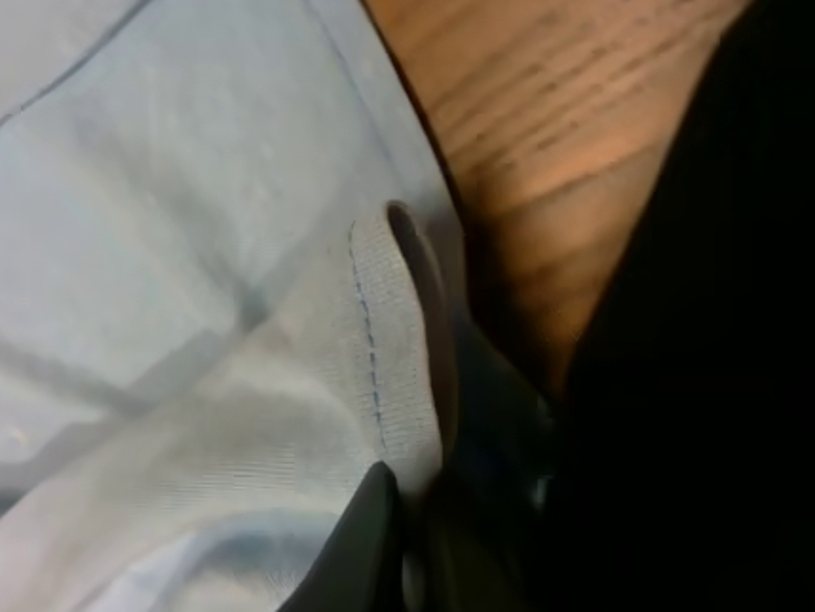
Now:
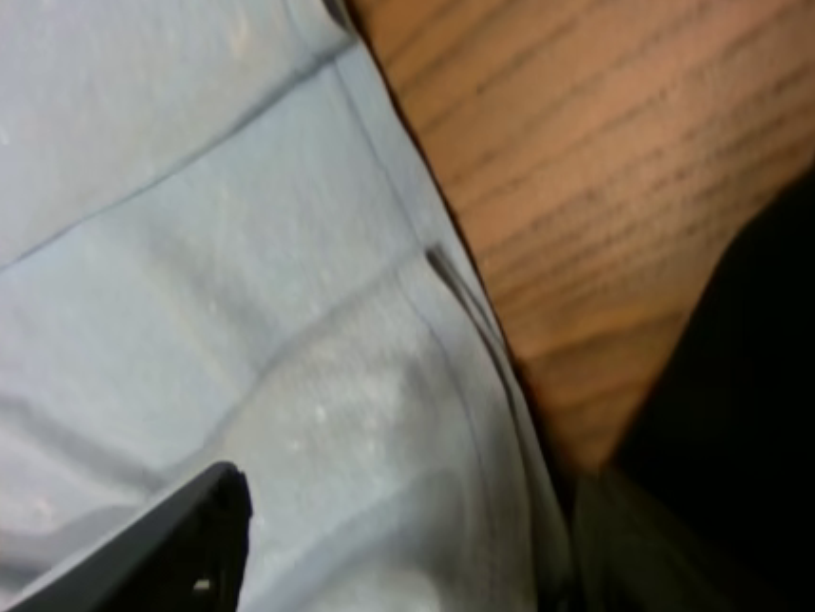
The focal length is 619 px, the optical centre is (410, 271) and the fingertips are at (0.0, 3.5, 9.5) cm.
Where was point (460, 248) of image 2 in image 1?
[408, 104]
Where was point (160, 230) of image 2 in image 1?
[88, 123]
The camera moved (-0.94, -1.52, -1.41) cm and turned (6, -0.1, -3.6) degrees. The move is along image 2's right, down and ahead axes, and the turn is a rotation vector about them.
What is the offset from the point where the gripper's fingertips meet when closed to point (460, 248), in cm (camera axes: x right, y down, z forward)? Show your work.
Same point in image 1: (408, 104)
Lens distortion: small
Corrected for the turn = (408, 104) rotated by (-6, 0.1, 3.6) degrees = (417, 172)
Parallax in y = 172 - 248 = -76 px
Pixels from centre = 172 - 271 = -99 px
Depth = (focal length × move down - pixels from centre × move ahead) / parallax = (619 × (-1.52) - (-99) × (-1.41)) / (-76) = (-940.88 - 139.59) / (-76) = -1080.47 / (-76) = 14.2 cm
Right of the camera = (x - centre x) × depth / focal length = (460 - 410) × 14.2 / 619 = 1.1 cm
Down from the camera = (y - centre y) × depth / focal length = (248 - 271) × 14.2 / 619 = -0.5 cm
From the fingertips = (right, down, depth) - fingertips = (1.1, -0.5, 14.2) - (0.0, 3.5, 9.5) = (1.1, -4.0, 4.7) cm
Between the fingers? no
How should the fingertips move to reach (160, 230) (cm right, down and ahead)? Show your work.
Same point in image 1: (88, 123)
Lens distortion: small
Corrected for the turn = (88, 123) rotated by (-6, 0.1, 3.6) degrees = (104, 171)
Parallax in y = 171 - 230 = -59 px
Pixels from centre = 171 - 271 = -100 px
Depth = (focal length × move down - pixels from centre × move ahead) / parallax = (619 × (-1.52) - (-100) × (-1.41)) / (-59) = (-940.88 - 141) / (-59) = -1081.88 / (-59) = 18.3 cm
Right of the camera = (x - centre x) × depth / focal length = (160 - 410) × 18.3 / 619 = -7.4 cm
Down from the camera = (y - centre y) × depth / focal length = (230 - 271) × 18.3 / 619 = -1.2 cm
From the fingertips = (right, down, depth) - fingertips = (-7.4, -1.2, 18.3) - (0.0, 3.5, 9.5) = (-7.4, -4.7, 8.8) cm
Between the fingers? no
